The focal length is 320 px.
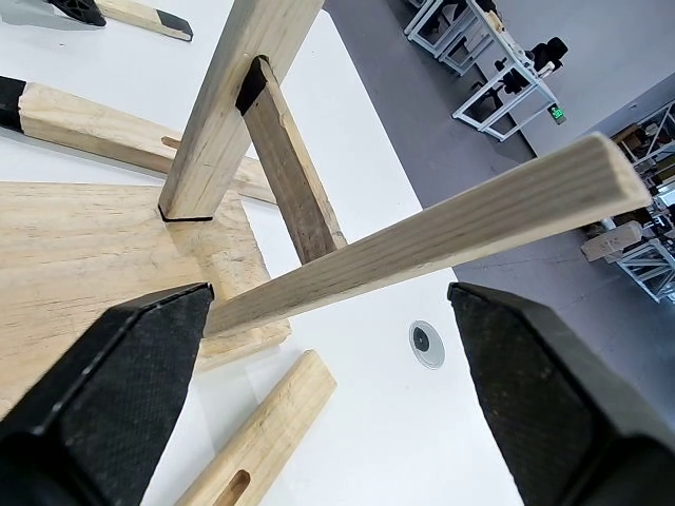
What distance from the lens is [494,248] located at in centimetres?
8.0

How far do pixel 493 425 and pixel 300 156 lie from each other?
118 mm

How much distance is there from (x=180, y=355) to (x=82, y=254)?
17.1 cm

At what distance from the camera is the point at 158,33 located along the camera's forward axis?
1.142 ft

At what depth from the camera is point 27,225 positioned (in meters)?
0.192

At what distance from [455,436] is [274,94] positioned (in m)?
0.349

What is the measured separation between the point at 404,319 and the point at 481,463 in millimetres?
166

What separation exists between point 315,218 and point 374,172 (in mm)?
380

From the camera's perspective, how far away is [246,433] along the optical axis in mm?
201

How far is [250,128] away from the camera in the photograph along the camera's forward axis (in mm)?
157

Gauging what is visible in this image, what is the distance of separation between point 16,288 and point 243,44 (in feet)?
0.578

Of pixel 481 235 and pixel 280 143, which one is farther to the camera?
pixel 280 143

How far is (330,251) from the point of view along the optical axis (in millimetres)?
132

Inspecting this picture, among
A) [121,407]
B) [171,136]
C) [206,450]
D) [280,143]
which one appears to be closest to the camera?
[121,407]

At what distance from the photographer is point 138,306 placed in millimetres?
71

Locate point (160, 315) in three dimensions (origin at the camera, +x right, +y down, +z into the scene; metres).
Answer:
(-0.039, 0.010, 0.073)

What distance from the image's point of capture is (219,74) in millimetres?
149

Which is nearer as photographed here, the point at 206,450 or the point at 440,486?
the point at 206,450

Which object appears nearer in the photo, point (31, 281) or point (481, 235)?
point (481, 235)

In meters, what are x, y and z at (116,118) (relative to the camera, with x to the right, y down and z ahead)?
(-0.170, -0.122, 0.251)

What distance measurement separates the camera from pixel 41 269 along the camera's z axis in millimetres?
186

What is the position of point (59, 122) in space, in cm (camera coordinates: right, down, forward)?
(-19.2, -10.6, 22.4)

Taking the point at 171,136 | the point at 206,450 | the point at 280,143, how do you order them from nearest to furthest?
the point at 280,143, the point at 206,450, the point at 171,136
